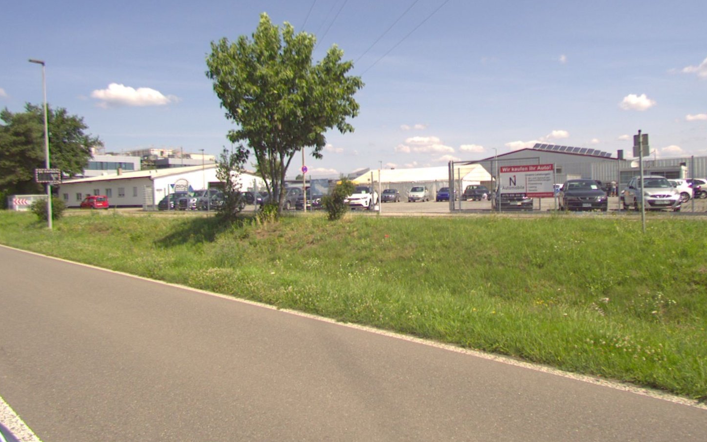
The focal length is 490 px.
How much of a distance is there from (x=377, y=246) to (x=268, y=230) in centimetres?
500

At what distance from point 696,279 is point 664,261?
22.7 inches

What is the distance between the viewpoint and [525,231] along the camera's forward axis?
968cm

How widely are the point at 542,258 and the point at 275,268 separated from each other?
6.07 metres

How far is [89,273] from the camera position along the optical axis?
11.8 m

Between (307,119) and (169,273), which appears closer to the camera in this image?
(169,273)

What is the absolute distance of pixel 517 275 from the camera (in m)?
8.03

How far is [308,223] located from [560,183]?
1159 centimetres

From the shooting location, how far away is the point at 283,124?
51.3 feet

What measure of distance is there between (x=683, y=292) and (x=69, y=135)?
232 ft

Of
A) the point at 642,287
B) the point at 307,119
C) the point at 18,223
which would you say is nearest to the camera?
the point at 642,287

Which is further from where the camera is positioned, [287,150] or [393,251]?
[287,150]

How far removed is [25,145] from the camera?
182ft

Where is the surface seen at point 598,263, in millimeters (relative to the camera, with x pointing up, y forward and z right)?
(-657, 7530, 3896)

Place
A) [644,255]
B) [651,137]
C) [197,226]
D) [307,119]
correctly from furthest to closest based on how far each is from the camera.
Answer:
[197,226] → [307,119] → [651,137] → [644,255]

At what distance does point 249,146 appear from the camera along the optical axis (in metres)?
15.0

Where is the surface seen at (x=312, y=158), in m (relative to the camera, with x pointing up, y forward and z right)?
(2.07, 16.65, -1.37)

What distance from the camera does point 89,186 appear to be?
78967mm

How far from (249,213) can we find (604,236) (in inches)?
503

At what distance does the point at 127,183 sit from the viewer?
71.4 meters

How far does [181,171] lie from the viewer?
73.4 metres

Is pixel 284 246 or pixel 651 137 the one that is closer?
pixel 651 137

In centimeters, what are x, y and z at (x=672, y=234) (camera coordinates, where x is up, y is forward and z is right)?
(-24, 817, 557)
